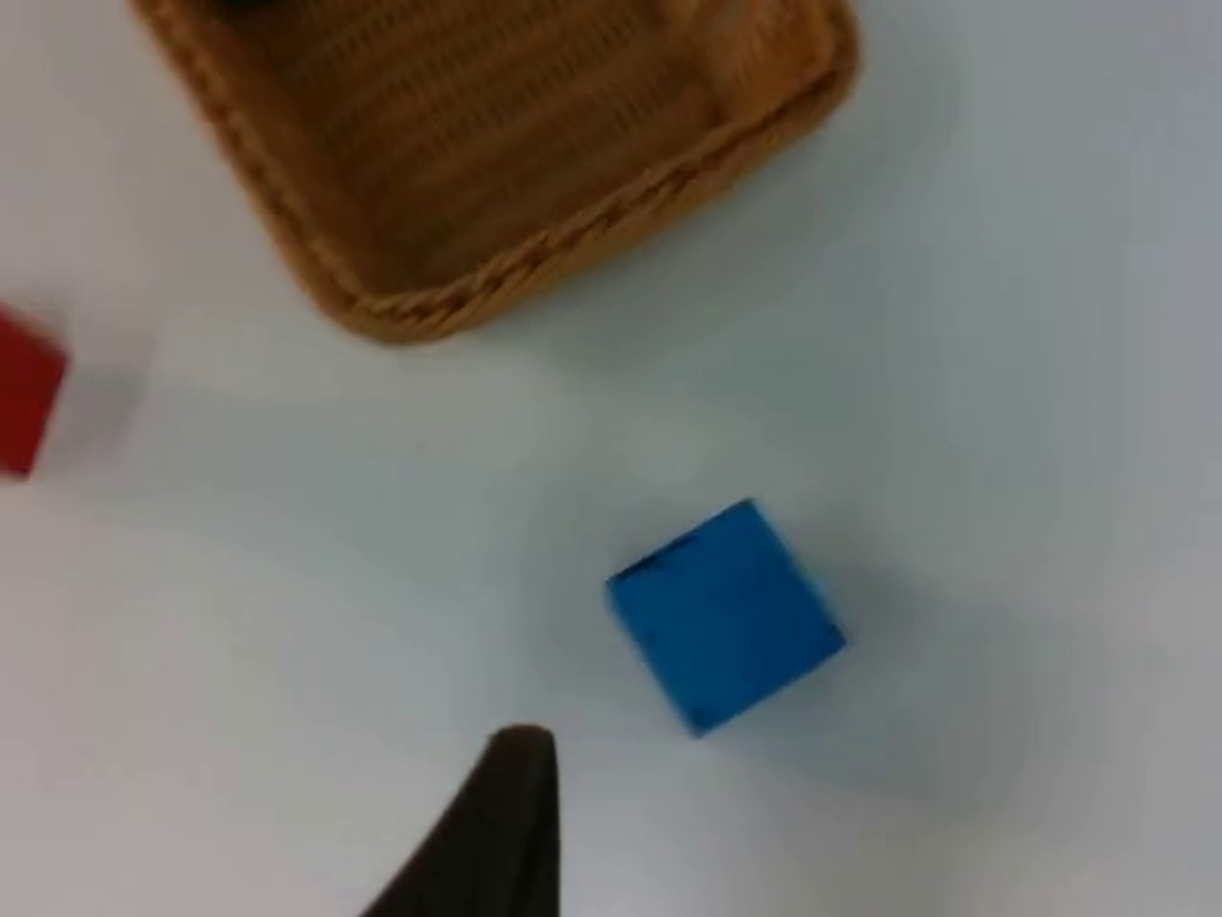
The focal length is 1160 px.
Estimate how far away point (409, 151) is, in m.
0.405
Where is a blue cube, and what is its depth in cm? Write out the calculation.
Pixel: (724, 616)
Edges: (677, 538), (773, 692)
Apparent span = sqrt((773 - 677)^2 + (692 - 538)^2) = 181 px
True span: about 5.0 cm
Depth = focal length * true span / apparent span = 1160 * 5.0 / 181 = 32.0 cm
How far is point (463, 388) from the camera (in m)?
0.395
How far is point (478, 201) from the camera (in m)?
0.400
